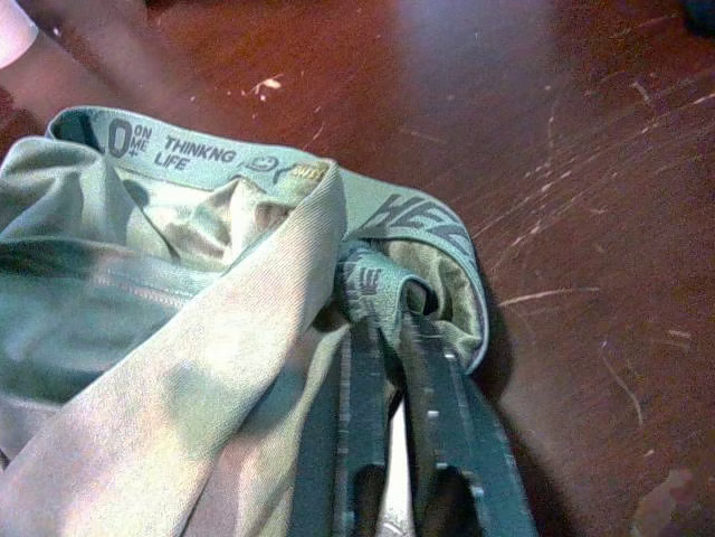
(1) Need depth of the surface at (531, 421) from the camera. Use a full sentence.
Solution: Looking through the camera, the surface at (531, 421) is about 12 centimetres away.
(2) For my depth test, please say which of the surface at (216, 112) and the surface at (676, 499) is the farther object. Use a full sentence.
Solution: Seen from the camera, of the surface at (216, 112) and the surface at (676, 499) the further one is the surface at (216, 112).
(3) Which is the far one, the surface at (407, 398) or the surface at (276, 405)? Use a full sentence.
Solution: Given the surface at (407, 398) and the surface at (276, 405), the farther one from the lens is the surface at (276, 405).
(4) At what distance from the camera does the surface at (335, 405) appear? Use a full sentence.
Solution: Along the camera's viewing axis, the surface at (335, 405) is 7 centimetres out.
(5) How far does the surface at (194, 122) lie from the point of view of this shot? Use a full sentence.
Solution: From the viewpoint of this photo, the surface at (194, 122) is 26 centimetres away.
(6) In three-dimensional space, how far apart are the surface at (335, 405) and the surface at (676, 499)? Use a full sentence.
Solution: A string stretched from the surface at (335, 405) to the surface at (676, 499) would measure 8 centimetres.
(7) What is the true 3D distance from the surface at (216, 112) to the surface at (531, 421)? Use a full sentence.
Solution: The distance from the surface at (216, 112) to the surface at (531, 421) is 22 centimetres.
